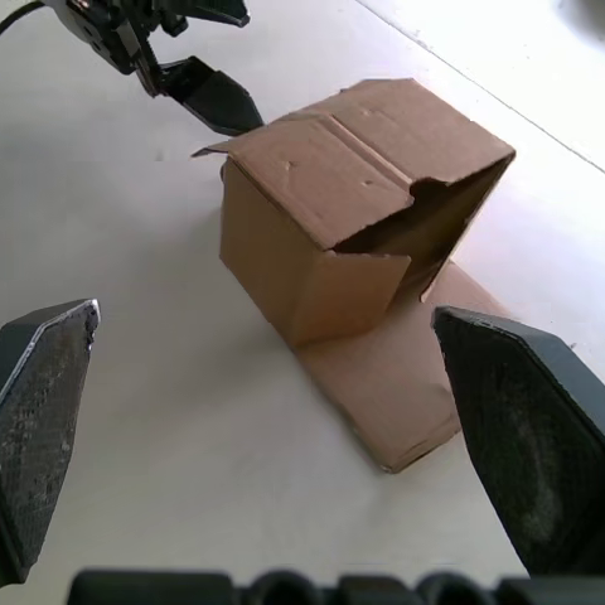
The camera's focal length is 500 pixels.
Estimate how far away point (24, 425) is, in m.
0.07
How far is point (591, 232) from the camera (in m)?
0.25
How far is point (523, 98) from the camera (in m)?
0.32
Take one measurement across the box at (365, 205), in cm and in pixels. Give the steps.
True size ≈ 13.5 cm
Opposite edges: (227, 264), (507, 146)
Size in pixels = √((507 − 227)² + (264 − 146)²) = 304 px
